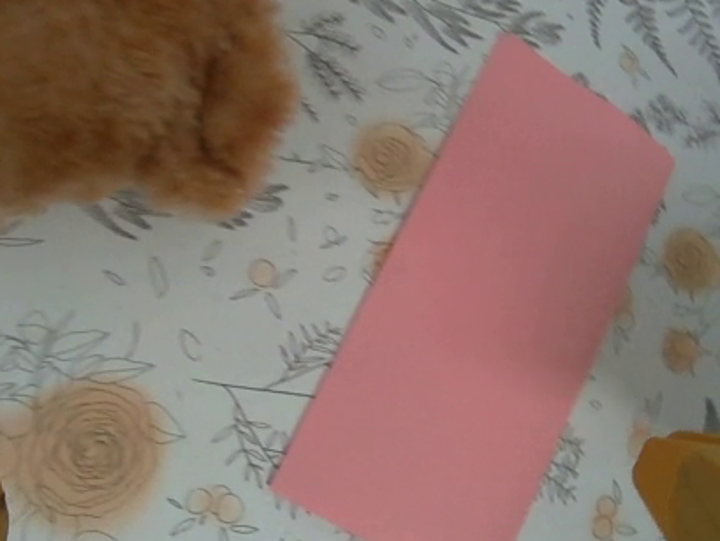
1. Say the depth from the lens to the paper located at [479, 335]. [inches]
10.6 in, roughly.
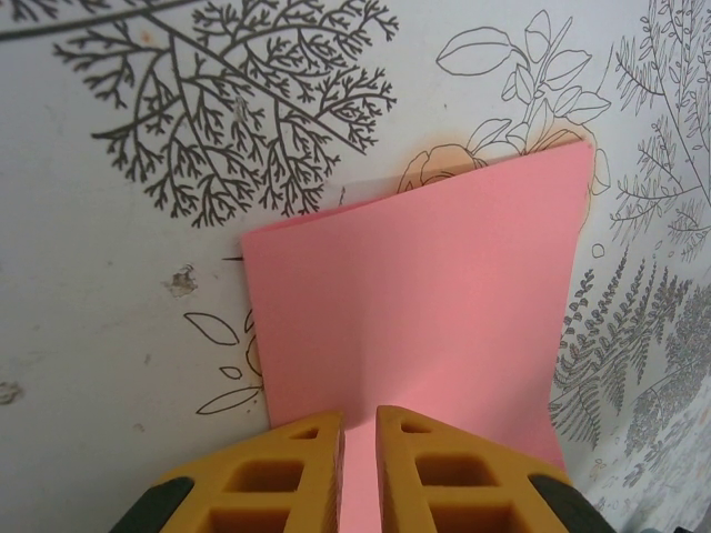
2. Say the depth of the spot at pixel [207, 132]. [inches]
2.4 in, roughly.
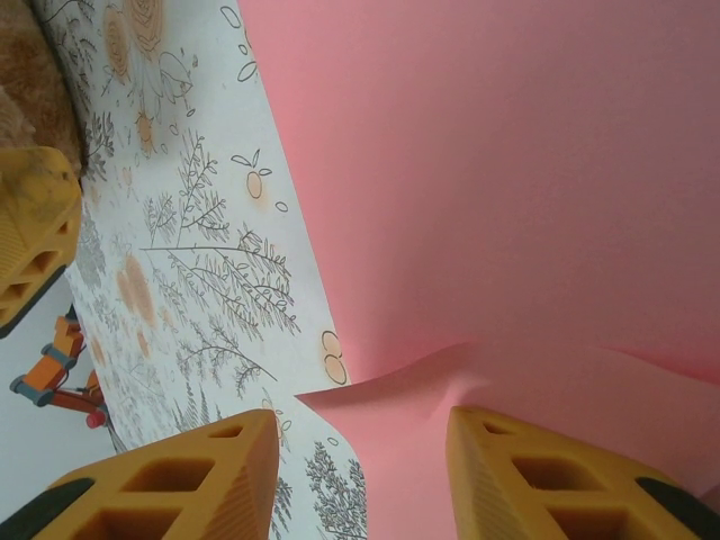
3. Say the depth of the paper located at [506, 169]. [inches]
2.8 in, roughly.
